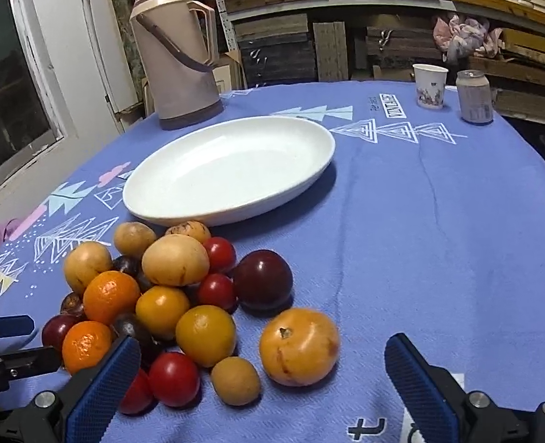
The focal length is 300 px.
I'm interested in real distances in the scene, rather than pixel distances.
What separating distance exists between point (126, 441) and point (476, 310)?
0.239 metres

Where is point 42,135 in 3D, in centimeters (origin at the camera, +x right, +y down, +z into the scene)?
(-118.6, -49.2, 117.1)

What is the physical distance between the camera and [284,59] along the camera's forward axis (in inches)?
55.48

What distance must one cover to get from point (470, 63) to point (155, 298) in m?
1.503

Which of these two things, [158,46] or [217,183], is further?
[158,46]

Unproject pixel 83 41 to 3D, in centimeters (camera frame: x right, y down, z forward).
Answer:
(-101.8, -103.7, 117.5)

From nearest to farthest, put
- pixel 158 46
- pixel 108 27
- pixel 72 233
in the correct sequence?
pixel 72 233 → pixel 158 46 → pixel 108 27

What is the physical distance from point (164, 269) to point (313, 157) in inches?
8.96

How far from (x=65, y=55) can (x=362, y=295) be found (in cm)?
174.4

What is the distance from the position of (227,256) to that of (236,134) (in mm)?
270

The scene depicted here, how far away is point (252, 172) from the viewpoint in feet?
1.175

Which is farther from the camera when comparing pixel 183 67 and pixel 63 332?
pixel 183 67

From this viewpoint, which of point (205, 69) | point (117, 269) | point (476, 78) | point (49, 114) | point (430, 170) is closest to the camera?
point (117, 269)

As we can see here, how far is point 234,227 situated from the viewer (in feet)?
0.929

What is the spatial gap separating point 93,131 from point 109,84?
1.012 feet

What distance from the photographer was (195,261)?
18.8 cm

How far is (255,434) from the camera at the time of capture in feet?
0.413

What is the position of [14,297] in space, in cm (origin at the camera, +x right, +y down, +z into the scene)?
(-32.1, 8.3, 25.6)

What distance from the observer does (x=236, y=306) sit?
0.204 m

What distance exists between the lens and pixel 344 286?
0.668 ft

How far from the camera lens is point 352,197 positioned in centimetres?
29.2

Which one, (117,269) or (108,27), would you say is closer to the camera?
(117,269)

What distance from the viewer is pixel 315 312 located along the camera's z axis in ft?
0.502
